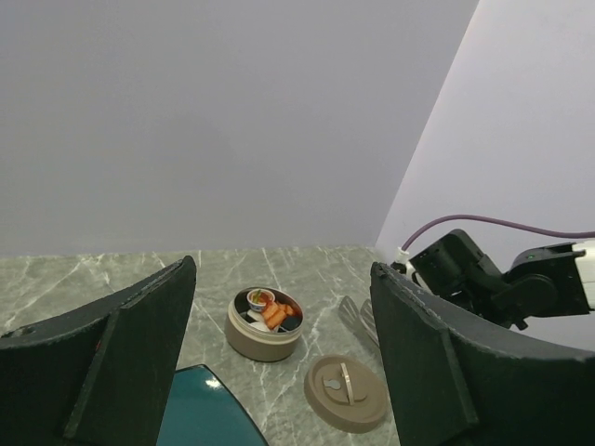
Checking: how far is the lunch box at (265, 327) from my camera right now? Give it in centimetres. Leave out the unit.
52.1
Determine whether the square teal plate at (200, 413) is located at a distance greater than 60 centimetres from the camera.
Nope.
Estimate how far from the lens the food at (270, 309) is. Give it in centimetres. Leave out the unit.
54.0
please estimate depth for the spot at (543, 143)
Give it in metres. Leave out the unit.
0.705
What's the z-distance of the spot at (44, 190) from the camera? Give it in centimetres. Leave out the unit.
54.8
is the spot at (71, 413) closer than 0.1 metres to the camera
Yep.
